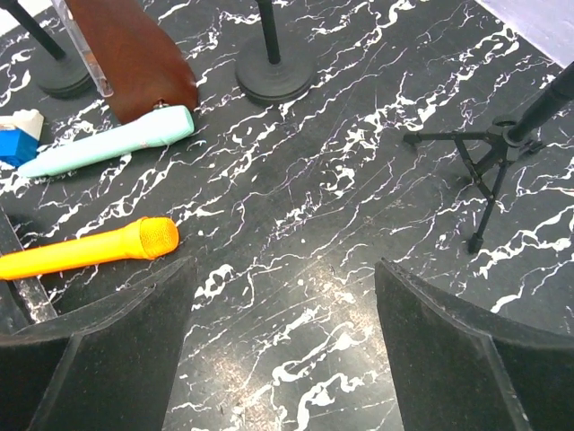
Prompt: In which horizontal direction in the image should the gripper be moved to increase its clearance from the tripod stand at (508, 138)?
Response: left

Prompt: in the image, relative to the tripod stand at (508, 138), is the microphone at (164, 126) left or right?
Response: left

